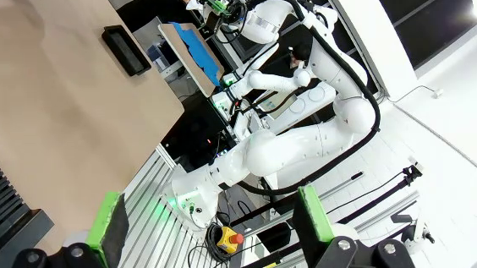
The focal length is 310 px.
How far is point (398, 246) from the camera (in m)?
0.094
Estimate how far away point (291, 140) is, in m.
0.904
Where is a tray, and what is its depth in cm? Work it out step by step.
Position in the image: (123, 49)
Edge pixels: (108, 26), (142, 73)
Size in the image = √((142 − 108)² + (73 − 26)²) = 58 px
Physical size ≈ 19.1 cm
Distance from the camera = focal length × physical size / size in the image = 310 × 19.1 / 58 = 102.1 cm
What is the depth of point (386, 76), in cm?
440.0
